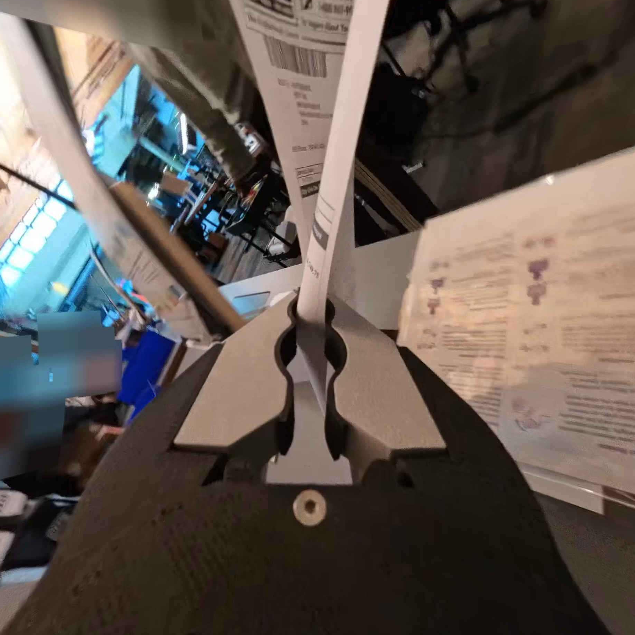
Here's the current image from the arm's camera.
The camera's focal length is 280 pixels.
**Question:** Range to point (29, 289)?
**Answer:** 191.6 inches

**Question:** Range to point (20, 197)?
**Answer:** 184.6 inches

**Question:** Range to point (89, 211)?
**Answer:** 15.0 inches

